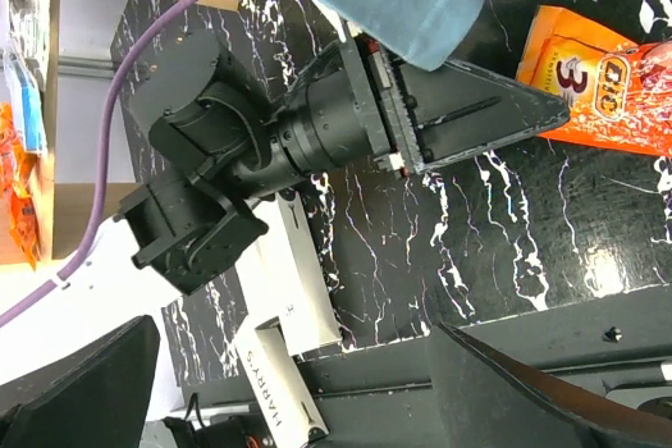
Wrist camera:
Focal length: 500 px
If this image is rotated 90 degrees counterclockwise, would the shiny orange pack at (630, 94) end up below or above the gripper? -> Above.
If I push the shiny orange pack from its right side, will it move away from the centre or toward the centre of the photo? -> Toward the centre.
